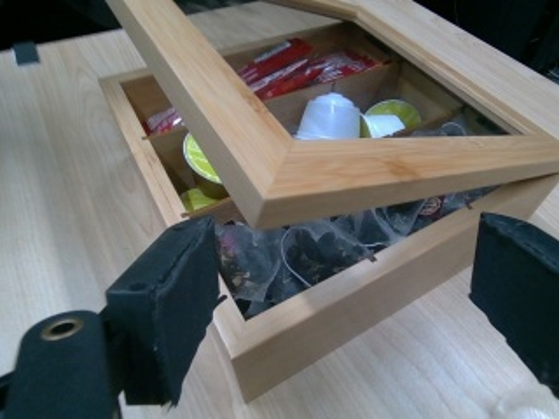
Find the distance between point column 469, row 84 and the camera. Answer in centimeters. 27.1
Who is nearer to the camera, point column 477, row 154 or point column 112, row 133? point column 477, row 154
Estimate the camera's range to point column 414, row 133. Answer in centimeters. 24.4
